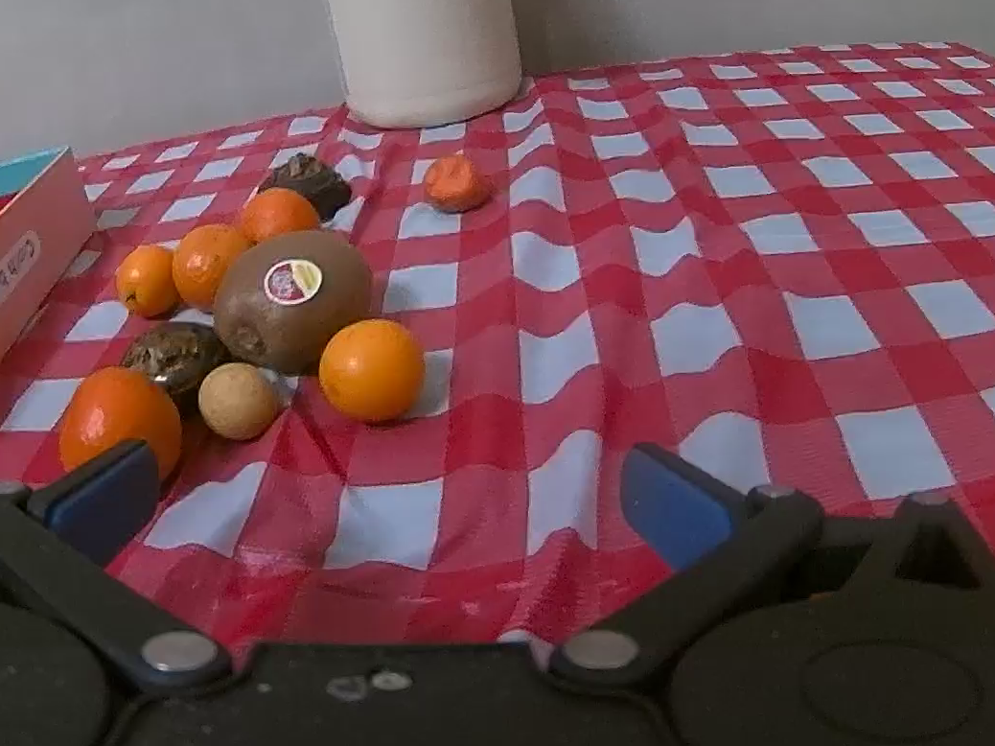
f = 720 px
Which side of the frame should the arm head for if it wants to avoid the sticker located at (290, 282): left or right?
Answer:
right
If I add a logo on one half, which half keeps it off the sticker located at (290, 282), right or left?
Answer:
right
